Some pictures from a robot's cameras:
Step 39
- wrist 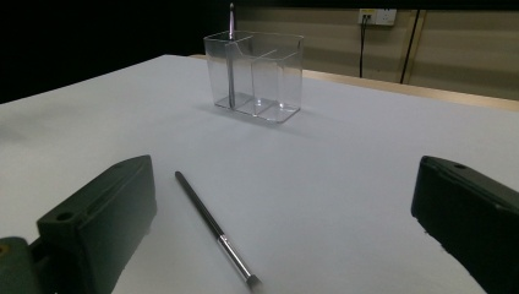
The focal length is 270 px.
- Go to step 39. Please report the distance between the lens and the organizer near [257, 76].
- 33.6 centimeters.
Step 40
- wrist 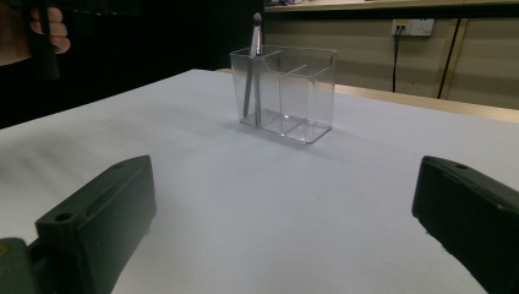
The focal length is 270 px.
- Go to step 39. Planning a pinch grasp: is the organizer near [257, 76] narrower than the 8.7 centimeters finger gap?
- No.
